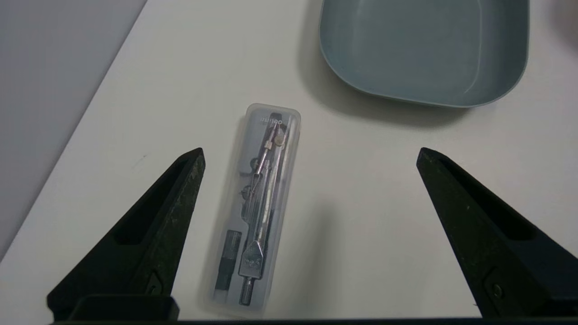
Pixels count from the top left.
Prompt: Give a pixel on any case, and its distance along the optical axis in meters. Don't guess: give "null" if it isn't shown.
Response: x=257, y=207, 0.193 m

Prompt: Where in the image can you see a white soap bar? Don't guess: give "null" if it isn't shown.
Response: null

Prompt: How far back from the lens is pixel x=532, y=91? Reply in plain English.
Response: By my estimate, pixel x=532, y=91 is 0.210 m from the camera.

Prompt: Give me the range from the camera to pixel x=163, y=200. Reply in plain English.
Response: Pixel x=163, y=200 lies at roughly 0.090 m from the camera.

